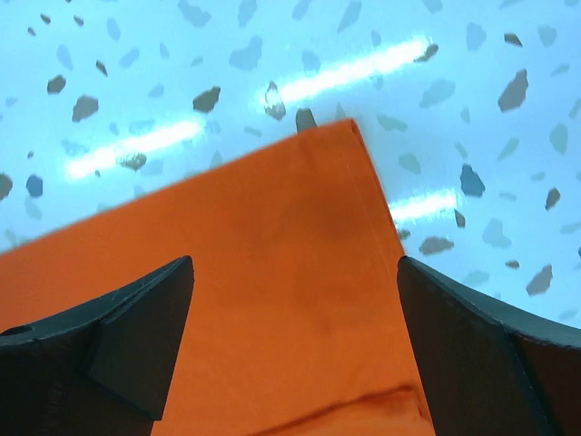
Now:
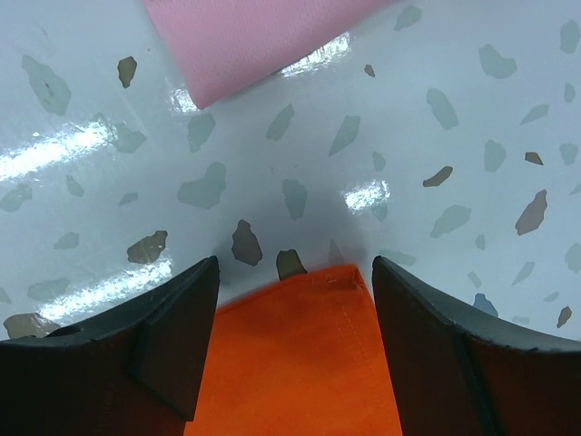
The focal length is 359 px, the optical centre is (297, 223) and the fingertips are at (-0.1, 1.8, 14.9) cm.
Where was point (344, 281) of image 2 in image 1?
[346, 135]
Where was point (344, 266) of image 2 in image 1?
[347, 124]
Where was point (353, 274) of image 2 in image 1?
[352, 128]
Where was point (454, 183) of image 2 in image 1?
[440, 60]
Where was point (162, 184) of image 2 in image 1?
[219, 51]
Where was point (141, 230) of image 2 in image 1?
[202, 85]
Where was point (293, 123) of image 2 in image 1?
[313, 5]
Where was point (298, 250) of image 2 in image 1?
[312, 109]
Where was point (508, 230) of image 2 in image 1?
[491, 105]
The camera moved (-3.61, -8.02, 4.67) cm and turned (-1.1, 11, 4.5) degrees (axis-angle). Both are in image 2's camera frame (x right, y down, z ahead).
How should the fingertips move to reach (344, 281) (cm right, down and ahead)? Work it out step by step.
Same point in image 1: (346, 135)
Lens distortion: small
With the camera's turn undone = (346, 135) rotated by (1.1, -11, -4.5) degrees = (270, 127)
Shift in y = 127 − 281 = -154 px
Pixels from centre = 127 − 223 = -96 px
Depth = (focal length × move down − pixels from centre × move ahead) / shift = (359 × (-8.02) − (-96) × 4.67) / (-154) = (-2879.18 − (-448.32)) / (-154) = -2430.86 / (-154) = 15.8 cm
Right of the camera = (x − centre x) × depth / focal length = (344 − 297) × 15.8 / 359 = 2.1 cm
Down from the camera = (y − centre y) × depth / focal length = (281 − 223) × 15.8 / 359 = 2.6 cm
Offset = (right, down, depth) − fingertips = (2.1, 2.6, 15.8) − (-0.1, 1.8, 14.9) = (2.2, 0.8, 0.9) cm
Would closing now pinch that exact spot? maybe
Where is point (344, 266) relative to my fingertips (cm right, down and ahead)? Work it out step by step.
Same point in image 1: (347, 124)
Lens distortion: small
With the camera's turn undone = (347, 124) rotated by (1.1, -11, -4.5) degrees = (270, 116)
Shift in y = 116 − 266 = -150 px
Pixels from centre = 116 − 223 = -107 px
Depth = (focal length × move down − pixels from centre × move ahead) / shift = (359 × (-8.02) − (-107) × 4.67) / (-150) = (-2879.18 − (-499.69)) / (-150) = -2379.49 / (-150) = 15.9 cm
Right of the camera = (x − centre x) × depth / focal length = (344 − 297) × 15.9 / 359 = 2.1 cm
Down from the camera = (y − centre y) × depth / focal length = (266 − 223) × 15.9 / 359 = 1.9 cm
Offset = (right, down, depth) − fingertips = (2.1, 1.9, 15.9) − (-0.1, 1.8, 14.9) = (2.2, 0.1, 1.0) cm
Would closing now pinch that exact spot? maybe
